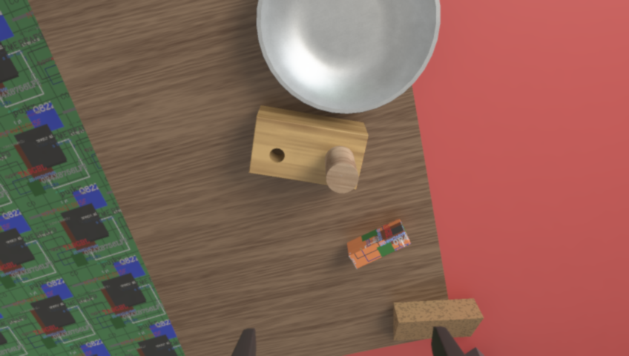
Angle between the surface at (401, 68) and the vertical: 42 degrees
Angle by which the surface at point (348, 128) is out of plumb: 1 degree
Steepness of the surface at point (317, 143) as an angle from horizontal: 0 degrees
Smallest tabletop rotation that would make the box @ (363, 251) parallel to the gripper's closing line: 28 degrees
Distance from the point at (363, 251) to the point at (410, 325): 4 in
